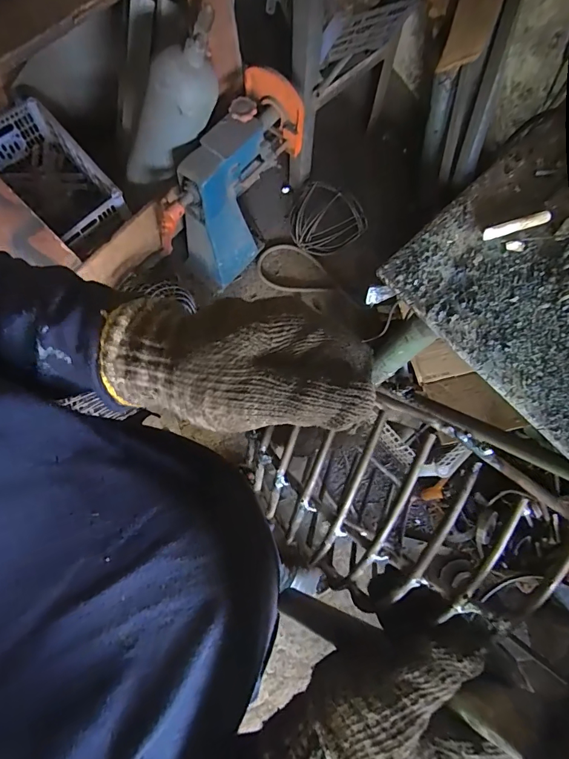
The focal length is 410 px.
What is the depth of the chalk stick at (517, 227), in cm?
43.9
